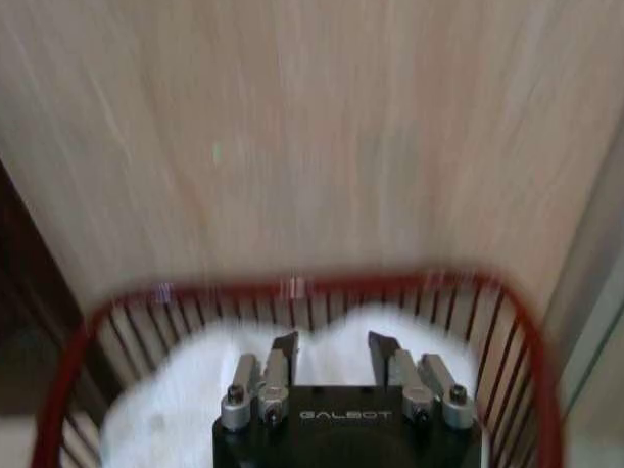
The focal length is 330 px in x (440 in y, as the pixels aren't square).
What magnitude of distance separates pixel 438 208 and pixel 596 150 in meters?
0.139

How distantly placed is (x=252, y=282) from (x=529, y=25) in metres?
0.296

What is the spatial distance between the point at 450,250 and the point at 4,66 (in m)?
0.417

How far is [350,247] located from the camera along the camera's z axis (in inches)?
13.74

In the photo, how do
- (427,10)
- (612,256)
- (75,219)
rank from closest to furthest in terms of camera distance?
(427,10) < (612,256) < (75,219)

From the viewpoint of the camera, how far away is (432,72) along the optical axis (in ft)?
0.888

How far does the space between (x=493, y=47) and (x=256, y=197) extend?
22.6 centimetres

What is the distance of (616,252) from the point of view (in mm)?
290

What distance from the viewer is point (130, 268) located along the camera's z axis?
0.362 meters

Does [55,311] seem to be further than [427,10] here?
Yes

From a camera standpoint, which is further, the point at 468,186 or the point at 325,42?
the point at 468,186

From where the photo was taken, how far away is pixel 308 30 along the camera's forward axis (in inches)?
10.09

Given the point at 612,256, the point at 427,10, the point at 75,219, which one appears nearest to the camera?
the point at 427,10

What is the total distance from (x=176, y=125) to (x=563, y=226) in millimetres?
378

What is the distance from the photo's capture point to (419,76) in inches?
10.70

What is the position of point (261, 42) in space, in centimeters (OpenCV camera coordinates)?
(-3.9, -11.3, 26.0)

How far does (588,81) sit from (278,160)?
26.8 cm

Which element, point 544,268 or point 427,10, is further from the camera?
point 544,268

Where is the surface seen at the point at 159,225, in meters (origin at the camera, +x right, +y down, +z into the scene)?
(-0.155, -0.007, 0.338)

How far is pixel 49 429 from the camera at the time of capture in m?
0.247

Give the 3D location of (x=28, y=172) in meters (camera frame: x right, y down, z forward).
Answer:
(-0.264, -0.043, 0.309)

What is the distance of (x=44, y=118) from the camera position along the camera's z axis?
0.941 ft

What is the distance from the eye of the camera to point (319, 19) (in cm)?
25.3
